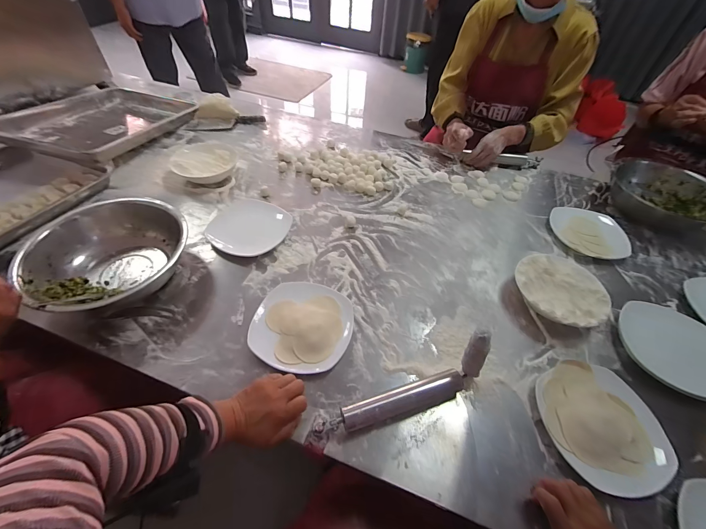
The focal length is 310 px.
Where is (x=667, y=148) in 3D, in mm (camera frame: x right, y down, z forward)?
(1077, -396, 1061)

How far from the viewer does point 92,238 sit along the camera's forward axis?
63.0cm

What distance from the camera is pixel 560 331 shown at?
24.15 inches

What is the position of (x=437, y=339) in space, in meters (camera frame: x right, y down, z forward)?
(0.160, 0.143, 0.591)

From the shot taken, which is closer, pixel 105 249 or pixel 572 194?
pixel 105 249

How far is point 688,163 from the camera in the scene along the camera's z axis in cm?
107.8

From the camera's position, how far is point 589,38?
903mm

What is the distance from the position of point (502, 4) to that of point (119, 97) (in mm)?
1304

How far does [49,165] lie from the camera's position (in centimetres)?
89.7

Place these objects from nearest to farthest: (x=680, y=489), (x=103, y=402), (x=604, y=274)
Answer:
(x=680, y=489) < (x=103, y=402) < (x=604, y=274)

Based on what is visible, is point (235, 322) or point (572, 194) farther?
point (572, 194)

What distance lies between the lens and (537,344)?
600mm

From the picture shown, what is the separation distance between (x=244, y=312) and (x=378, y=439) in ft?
1.089

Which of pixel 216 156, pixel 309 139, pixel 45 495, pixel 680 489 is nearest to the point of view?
pixel 45 495

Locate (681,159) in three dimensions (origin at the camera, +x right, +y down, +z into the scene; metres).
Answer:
(1.138, -0.364, 1.073)

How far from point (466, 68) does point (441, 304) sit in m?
0.863

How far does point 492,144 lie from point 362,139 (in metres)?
0.426

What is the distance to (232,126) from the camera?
108.9 cm

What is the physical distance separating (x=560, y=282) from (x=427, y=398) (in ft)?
1.273

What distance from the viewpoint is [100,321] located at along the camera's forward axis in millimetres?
575

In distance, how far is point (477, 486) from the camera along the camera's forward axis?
1.467ft

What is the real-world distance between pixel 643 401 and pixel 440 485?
1.236 ft

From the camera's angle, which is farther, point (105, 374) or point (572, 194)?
point (572, 194)
